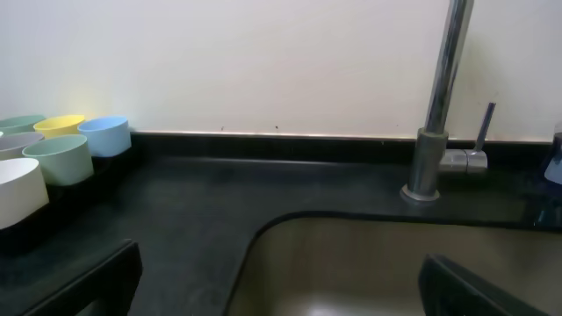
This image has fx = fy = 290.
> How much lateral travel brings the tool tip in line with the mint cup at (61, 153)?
Left 0.296 m.
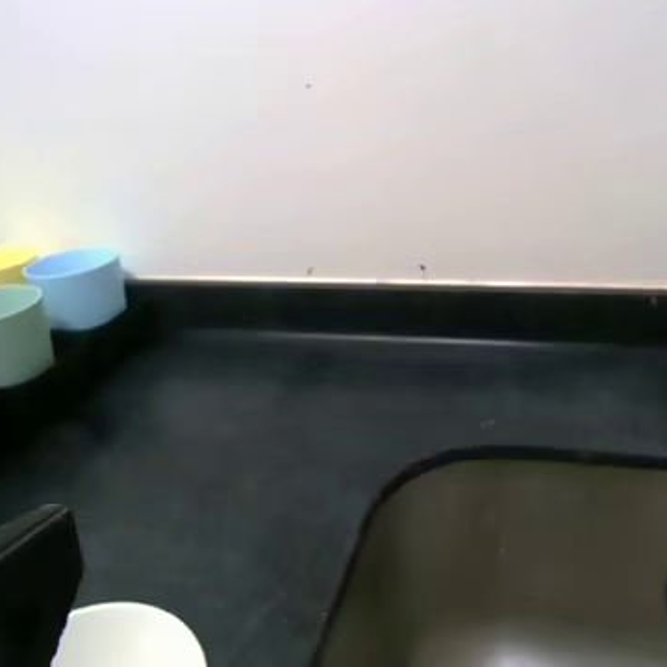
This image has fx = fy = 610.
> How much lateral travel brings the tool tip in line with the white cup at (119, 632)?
Left 0.112 m.
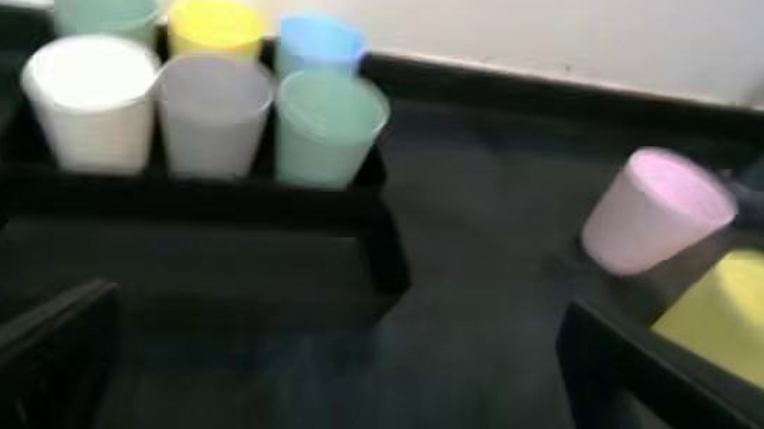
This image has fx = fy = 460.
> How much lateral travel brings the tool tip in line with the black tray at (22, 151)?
Left 0.208 m.
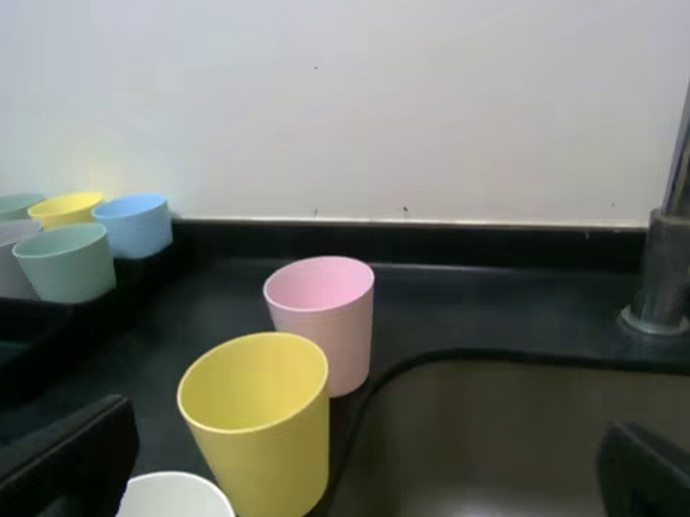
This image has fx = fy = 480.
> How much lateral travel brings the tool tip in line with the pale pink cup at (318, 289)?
Left 0.040 m.
